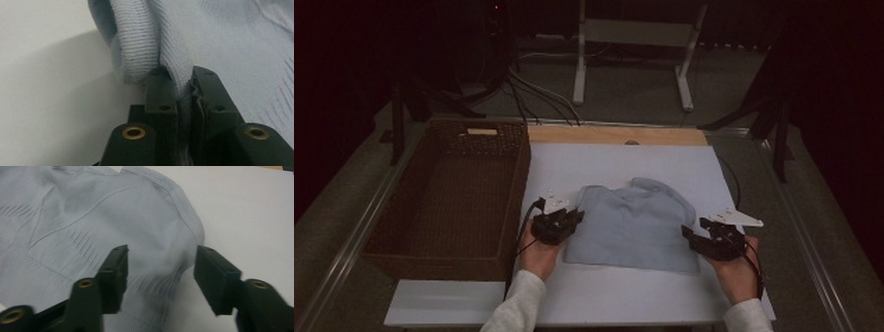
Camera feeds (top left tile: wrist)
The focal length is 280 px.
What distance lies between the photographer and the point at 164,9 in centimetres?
10.7

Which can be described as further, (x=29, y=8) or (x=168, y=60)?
(x=29, y=8)

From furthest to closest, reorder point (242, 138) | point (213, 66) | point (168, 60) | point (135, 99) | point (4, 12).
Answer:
point (4, 12) → point (135, 99) → point (213, 66) → point (168, 60) → point (242, 138)

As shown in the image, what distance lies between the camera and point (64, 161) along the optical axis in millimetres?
150

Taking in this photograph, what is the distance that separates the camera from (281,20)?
177mm

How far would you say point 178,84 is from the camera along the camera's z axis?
100mm

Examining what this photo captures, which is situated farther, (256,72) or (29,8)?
(29,8)

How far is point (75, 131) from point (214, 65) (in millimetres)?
87

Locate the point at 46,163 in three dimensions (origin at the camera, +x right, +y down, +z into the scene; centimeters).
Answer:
(-5.3, 4.3, 14.8)

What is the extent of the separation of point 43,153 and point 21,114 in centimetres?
2.9

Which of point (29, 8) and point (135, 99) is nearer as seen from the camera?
point (135, 99)

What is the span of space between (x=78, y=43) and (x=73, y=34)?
0.033 feet

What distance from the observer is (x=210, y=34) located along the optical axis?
147mm

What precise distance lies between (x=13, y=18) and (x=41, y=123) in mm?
97

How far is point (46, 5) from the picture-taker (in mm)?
225

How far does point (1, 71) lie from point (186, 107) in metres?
0.135

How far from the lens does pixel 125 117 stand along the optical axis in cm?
17.2

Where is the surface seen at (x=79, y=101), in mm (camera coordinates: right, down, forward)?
(-42, 12, 174)

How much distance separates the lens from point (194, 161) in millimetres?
88

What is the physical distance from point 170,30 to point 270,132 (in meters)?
0.052

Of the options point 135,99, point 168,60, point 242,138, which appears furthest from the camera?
point 135,99

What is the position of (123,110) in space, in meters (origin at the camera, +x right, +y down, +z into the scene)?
(-0.014, 0.018, 0.175)

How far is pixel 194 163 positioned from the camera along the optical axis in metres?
0.088
